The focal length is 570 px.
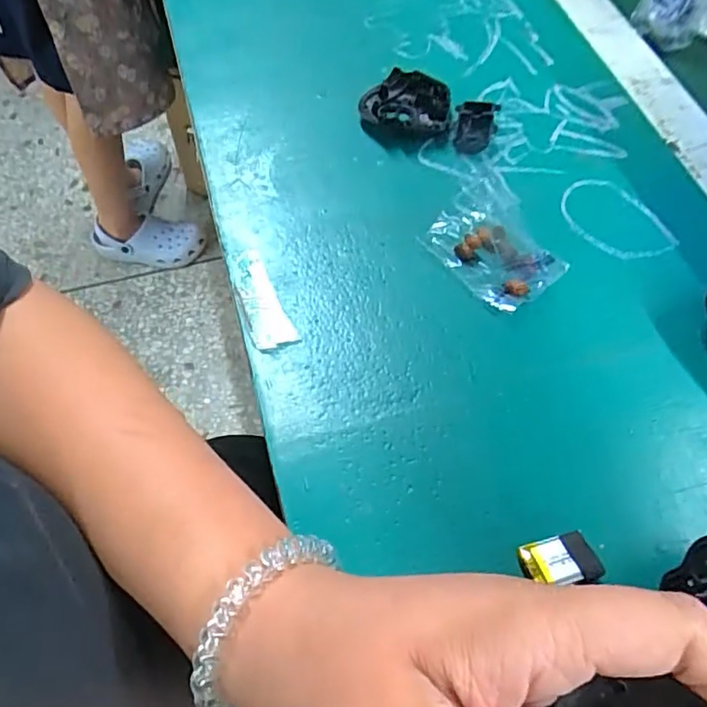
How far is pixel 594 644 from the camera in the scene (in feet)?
0.44

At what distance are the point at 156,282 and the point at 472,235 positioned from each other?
1.02 metres

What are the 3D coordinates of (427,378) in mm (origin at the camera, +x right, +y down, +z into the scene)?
(40, 14, 311)

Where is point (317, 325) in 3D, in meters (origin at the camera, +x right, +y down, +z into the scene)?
(-0.021, -0.016, 0.326)

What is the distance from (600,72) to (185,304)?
954mm

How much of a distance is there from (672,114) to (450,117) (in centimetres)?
15.4

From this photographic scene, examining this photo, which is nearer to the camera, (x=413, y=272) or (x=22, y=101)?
(x=413, y=272)

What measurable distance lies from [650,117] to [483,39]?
0.447 ft

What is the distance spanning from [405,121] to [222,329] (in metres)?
0.86

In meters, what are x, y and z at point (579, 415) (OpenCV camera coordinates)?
(0.116, 0.032, 0.302)

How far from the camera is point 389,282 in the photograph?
1.123 ft

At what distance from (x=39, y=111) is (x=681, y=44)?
4.984 ft

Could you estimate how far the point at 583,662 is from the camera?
134mm

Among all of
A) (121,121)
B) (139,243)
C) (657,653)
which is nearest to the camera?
(657,653)

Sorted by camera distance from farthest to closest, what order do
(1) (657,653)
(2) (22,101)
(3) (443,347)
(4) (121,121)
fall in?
1. (2) (22,101)
2. (4) (121,121)
3. (3) (443,347)
4. (1) (657,653)

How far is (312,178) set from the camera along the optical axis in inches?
14.94

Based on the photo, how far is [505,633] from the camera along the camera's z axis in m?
0.14

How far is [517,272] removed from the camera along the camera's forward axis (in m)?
0.34

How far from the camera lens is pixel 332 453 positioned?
287 millimetres

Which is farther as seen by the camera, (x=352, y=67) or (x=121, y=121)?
(x=121, y=121)

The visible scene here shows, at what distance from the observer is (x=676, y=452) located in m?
0.29

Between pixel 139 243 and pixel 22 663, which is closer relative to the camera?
pixel 22 663

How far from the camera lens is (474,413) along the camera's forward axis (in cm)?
30.2
